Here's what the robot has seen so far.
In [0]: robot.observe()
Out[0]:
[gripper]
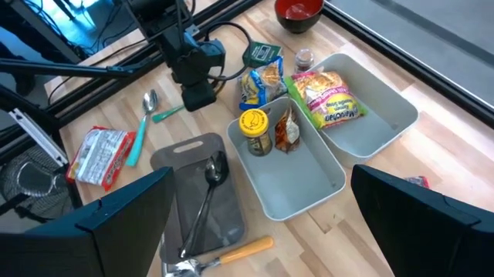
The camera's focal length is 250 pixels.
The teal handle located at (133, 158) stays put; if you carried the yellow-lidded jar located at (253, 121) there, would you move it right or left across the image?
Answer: Left
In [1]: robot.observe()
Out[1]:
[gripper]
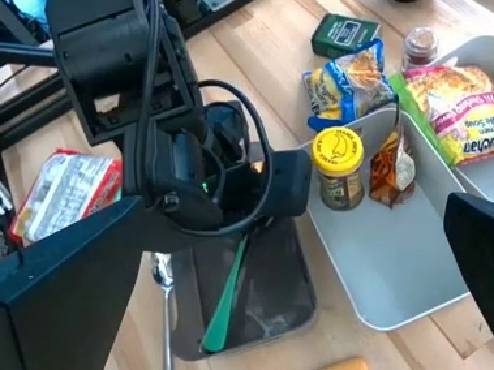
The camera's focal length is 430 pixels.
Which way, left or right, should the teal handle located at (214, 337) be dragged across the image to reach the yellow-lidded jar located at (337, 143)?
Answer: Right
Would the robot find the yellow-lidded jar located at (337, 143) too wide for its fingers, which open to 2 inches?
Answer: Nope
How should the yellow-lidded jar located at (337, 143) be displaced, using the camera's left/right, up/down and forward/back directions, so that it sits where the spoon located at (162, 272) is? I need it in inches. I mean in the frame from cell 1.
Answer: 7.2 inches left; 5.7 inches down; 2.9 inches forward
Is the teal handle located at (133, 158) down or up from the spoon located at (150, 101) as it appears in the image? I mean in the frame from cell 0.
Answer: Down
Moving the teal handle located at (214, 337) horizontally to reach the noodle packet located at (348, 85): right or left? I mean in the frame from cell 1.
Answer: Right
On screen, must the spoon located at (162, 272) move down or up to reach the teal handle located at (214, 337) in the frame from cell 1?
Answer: Down
